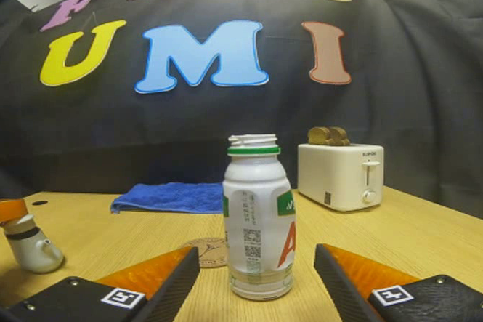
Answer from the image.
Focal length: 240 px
If the robot finishes with the bottle at (258, 213) and moves on to the white toaster, is its sideways motion in the image to the right or left?
[A] right
[B] left
Answer:
A
Is the white toaster more or less of a hazard to an arm working on the right side of the view than to one on the left?
[A] less
[B] more
Answer:
B
Of the white toaster and the bottle at (258, 213), is the bottle at (258, 213) the one that isn't nearer the camera?
[A] no
[B] yes
Answer:
A
